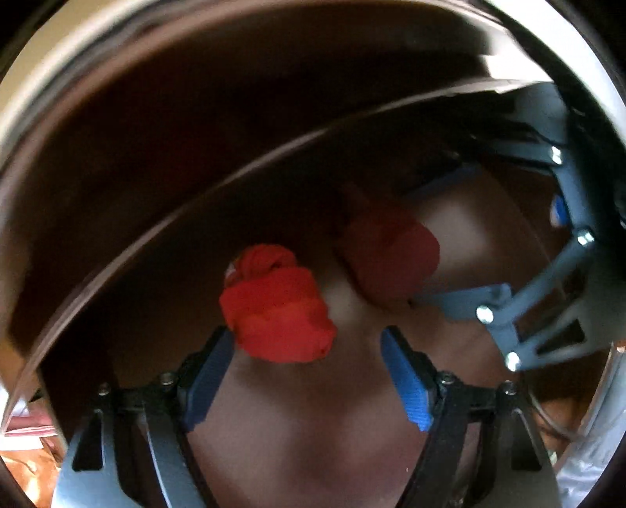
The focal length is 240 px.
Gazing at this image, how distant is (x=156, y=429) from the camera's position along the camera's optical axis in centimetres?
4.7

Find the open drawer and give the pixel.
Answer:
(313, 422)

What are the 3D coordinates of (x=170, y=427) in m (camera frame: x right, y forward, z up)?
(-0.040, 0.050, -0.047)

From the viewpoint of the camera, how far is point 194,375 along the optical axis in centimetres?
7.7

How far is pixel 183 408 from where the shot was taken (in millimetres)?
62

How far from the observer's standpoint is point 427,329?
0.148 metres

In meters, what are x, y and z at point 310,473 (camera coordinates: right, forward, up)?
(0.003, 0.124, -0.147)

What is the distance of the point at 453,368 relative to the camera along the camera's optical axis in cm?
13.7

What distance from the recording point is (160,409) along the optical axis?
0.179ft

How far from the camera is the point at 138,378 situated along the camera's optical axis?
0.469 feet

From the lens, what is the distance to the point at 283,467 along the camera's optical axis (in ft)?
0.413

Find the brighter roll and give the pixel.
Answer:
(274,309)
